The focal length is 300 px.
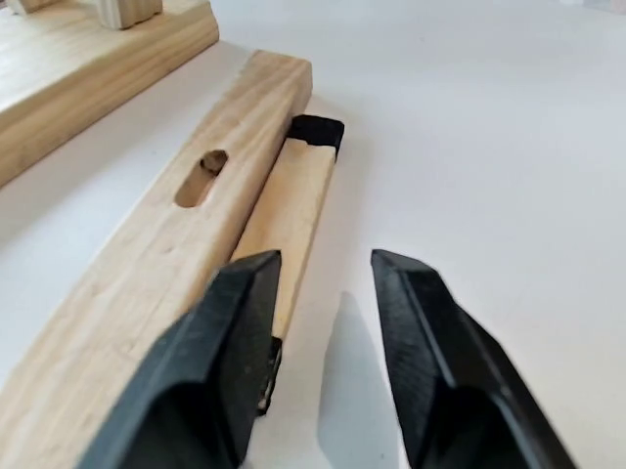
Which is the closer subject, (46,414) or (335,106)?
(46,414)

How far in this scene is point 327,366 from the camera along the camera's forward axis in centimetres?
9.6

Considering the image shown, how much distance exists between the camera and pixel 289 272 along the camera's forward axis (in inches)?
4.01

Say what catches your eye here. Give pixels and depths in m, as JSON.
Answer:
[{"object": "short black-tipped crossbar", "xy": [295, 196], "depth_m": 0.119}]

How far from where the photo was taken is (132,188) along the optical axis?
0.448ft

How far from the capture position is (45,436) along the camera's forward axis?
67 mm

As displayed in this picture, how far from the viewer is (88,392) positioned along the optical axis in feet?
0.237

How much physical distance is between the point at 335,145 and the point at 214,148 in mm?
53

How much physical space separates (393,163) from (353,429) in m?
0.118

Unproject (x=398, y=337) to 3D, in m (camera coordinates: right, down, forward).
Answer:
(0.020, 0.023, 0.075)

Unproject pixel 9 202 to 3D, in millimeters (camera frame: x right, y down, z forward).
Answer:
(-136, -20, 129)

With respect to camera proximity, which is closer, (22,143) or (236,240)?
(236,240)

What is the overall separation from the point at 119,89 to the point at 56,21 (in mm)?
75

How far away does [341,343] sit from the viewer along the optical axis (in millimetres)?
100

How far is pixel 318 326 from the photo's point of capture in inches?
4.07

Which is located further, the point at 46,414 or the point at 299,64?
the point at 299,64

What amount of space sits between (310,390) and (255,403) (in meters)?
0.022

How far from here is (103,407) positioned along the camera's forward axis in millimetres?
70
